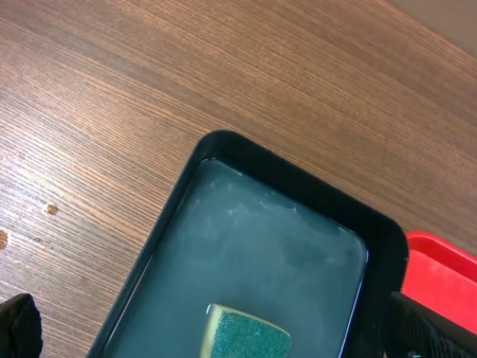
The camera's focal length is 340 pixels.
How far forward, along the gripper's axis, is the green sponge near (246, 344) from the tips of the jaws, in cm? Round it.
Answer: 11 cm
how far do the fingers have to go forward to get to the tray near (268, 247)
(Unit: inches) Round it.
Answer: 6 in
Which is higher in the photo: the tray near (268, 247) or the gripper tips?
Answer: the tray near (268, 247)
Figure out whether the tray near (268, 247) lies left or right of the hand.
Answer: right
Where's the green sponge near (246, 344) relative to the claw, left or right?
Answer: right
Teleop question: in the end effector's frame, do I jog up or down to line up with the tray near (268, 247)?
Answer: down
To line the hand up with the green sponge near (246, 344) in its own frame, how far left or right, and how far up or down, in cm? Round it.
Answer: right 3 cm / down 14 cm
